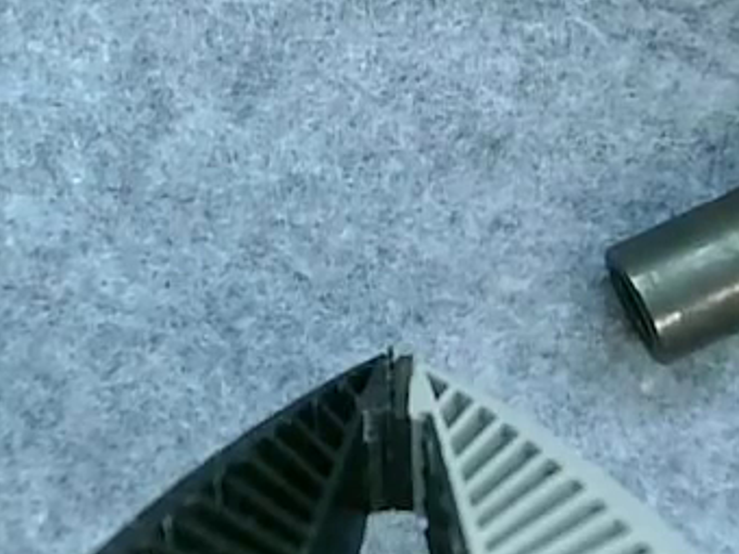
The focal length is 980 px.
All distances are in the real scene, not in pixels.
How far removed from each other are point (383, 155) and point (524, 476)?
0.182 ft

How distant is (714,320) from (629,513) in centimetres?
3.8

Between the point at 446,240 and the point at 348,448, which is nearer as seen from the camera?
the point at 348,448

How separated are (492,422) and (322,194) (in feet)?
0.149

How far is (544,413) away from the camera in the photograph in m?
0.137

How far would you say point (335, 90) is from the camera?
13.9 centimetres

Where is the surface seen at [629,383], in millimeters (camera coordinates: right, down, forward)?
(37, 15, 136)

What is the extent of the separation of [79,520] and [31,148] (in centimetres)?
5.3

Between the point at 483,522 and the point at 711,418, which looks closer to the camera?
the point at 483,522

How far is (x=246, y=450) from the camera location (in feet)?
0.355

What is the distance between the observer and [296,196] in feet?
0.457

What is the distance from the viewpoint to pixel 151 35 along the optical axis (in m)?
0.143

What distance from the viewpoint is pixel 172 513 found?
97 millimetres

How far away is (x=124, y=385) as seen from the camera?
14.2 centimetres

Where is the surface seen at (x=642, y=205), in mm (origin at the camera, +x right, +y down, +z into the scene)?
(38, -10, 136)

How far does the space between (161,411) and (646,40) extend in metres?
0.086

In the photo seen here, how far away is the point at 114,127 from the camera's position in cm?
14.3

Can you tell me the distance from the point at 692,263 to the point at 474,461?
1.60 inches

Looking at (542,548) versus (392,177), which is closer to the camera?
(542,548)

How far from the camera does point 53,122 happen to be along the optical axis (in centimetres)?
14.4

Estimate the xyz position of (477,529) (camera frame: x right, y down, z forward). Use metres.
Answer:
(0.010, 0.024, 0.093)
